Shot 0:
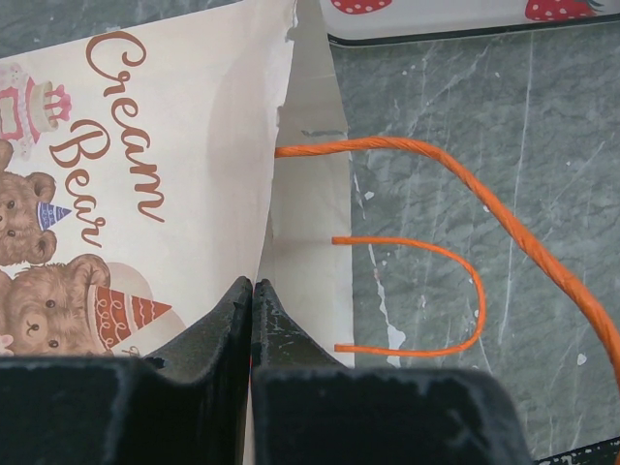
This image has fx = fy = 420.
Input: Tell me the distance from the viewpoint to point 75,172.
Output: About 10.5 inches.
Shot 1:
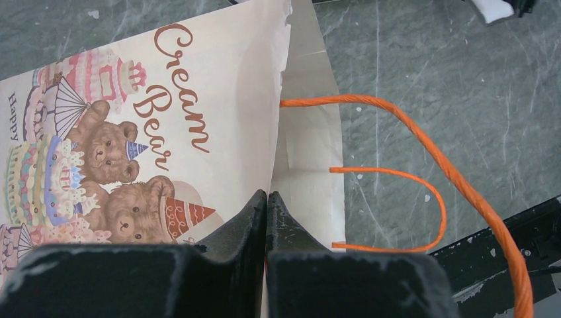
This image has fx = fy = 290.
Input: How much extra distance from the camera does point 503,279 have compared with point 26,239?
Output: About 4.2 inches.
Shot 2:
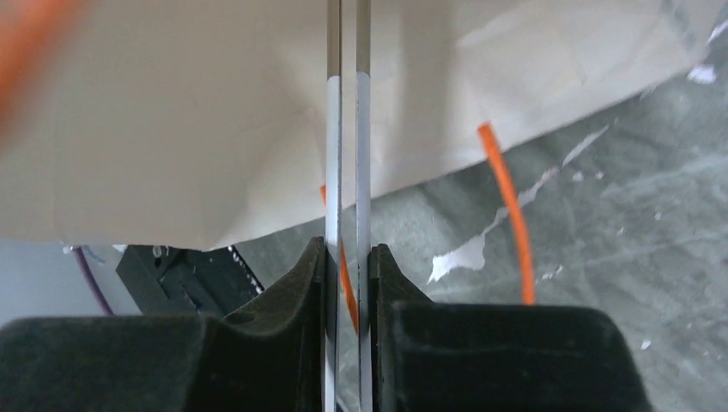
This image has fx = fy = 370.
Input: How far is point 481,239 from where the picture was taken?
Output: About 7.7 inches.
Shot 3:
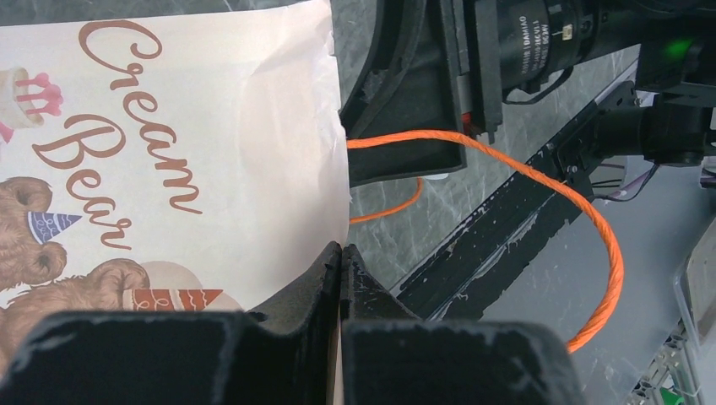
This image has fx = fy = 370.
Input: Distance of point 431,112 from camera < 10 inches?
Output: Yes.
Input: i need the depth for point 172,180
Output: About 7.6 inches.
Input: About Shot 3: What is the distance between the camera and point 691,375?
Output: About 29.0 inches.
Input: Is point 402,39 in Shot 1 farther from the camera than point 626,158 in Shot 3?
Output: No.
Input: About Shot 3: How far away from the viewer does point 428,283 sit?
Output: About 16.1 inches.
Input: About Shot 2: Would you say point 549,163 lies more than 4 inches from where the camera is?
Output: Yes.
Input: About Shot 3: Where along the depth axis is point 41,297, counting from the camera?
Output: About 7.4 inches.
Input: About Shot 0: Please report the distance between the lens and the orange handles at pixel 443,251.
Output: About 14.9 inches.
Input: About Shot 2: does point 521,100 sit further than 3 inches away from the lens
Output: Yes.
